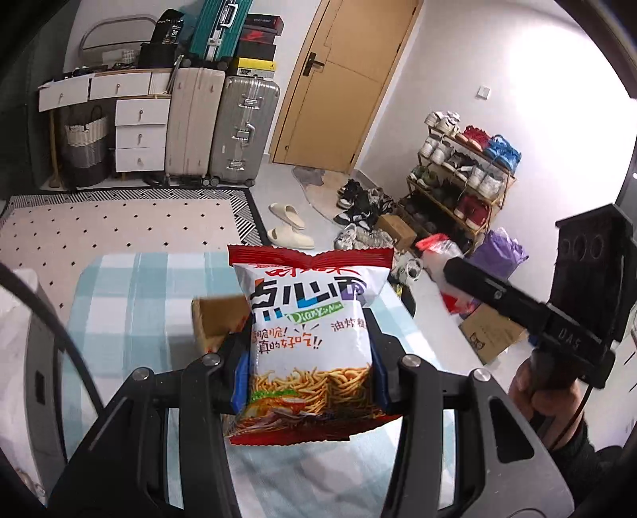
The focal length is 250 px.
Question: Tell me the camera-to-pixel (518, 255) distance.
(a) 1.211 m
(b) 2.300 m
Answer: (a)

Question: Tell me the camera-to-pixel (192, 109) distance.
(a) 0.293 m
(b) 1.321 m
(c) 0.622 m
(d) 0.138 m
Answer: (b)

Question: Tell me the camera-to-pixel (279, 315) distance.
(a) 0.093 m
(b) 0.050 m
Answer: (a)

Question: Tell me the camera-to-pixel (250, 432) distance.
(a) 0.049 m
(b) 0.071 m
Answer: (b)

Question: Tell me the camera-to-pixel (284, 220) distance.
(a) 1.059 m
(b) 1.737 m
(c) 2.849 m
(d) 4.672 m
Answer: (b)

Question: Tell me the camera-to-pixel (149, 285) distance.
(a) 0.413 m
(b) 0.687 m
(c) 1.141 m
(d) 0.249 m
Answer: (a)

